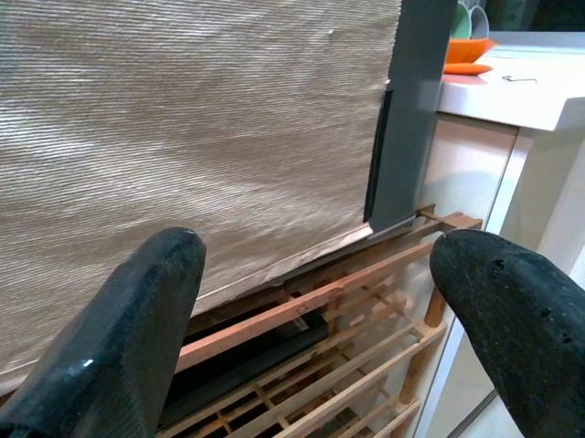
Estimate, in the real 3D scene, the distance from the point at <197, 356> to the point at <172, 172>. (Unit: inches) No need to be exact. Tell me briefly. As the crow flies, the point at <197, 356> to the point at <172, 172> is 5 in.
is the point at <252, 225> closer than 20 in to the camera Yes.
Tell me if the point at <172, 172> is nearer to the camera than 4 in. No.
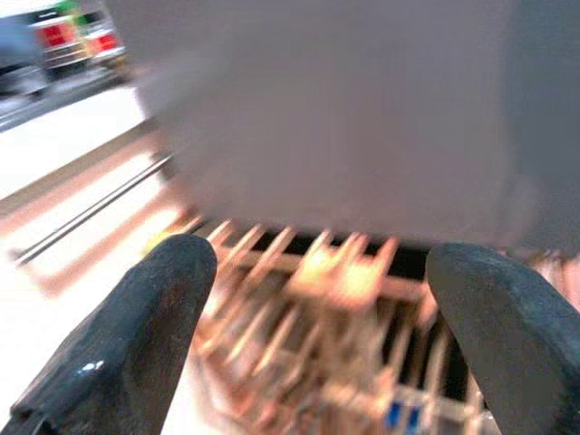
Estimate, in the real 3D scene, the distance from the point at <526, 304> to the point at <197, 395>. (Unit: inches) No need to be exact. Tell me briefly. As the crow flies, the point at <526, 304> to the point at <197, 395> is 23 in.
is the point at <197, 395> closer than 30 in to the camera Yes.
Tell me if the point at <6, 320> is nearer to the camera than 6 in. No.
